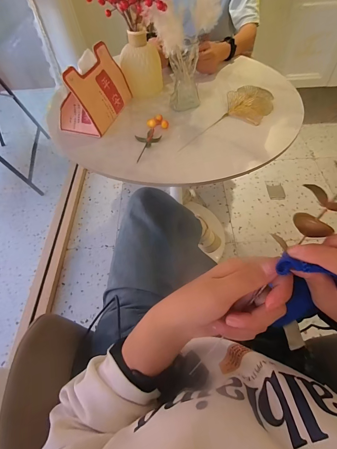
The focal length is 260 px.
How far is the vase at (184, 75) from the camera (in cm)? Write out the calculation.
Opposite edges: (185, 40), (186, 110)
True span ≈ 17.6 cm
Apparent span = sqrt((186 - 185)^2 + (110 - 40)^2) = 70 px
Depth = focal length * true span / apparent span = 260 * 17.6 / 70 = 65.4 cm
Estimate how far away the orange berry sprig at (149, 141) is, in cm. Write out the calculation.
Opposite edges: (168, 124), (136, 162)
True span ≈ 11.5 cm
Apparent span = sqrt((168 - 136)^2 + (162 - 124)^2) = 50 px
Depth = focal length * true span / apparent span = 260 * 11.5 / 50 = 59.8 cm
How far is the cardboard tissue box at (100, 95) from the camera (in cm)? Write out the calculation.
Opposite edges: (100, 41), (100, 137)
True span ≈ 23.7 cm
Apparent span = 137 - 41 = 96 px
Depth = focal length * true span / apparent span = 260 * 23.7 / 96 = 64.2 cm
